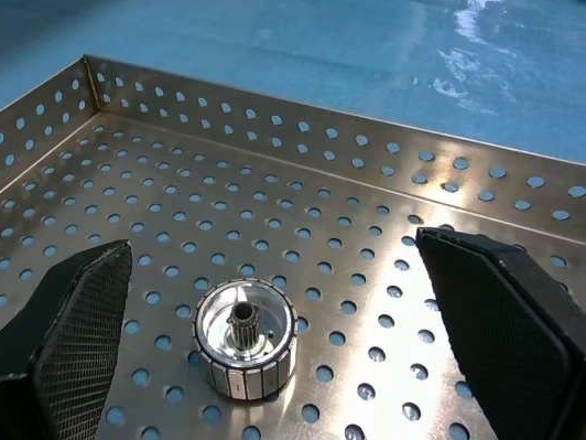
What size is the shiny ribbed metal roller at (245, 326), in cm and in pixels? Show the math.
Real size ≈ 4.4 cm
Opposite edges: (245, 279), (245, 399)
Apparent size = 399 - 279 = 120 px
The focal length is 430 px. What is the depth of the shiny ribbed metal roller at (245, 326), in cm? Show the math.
Depth = focal length * real size / apparent size = 430 * 4.4 / 120 = 15.8 cm
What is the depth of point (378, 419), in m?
0.154
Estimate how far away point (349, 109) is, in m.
0.290
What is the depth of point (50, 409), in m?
0.063
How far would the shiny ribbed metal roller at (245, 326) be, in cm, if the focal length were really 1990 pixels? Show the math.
Depth = focal length * real size / apparent size = 1990 * 4.4 / 120 = 73.0 cm
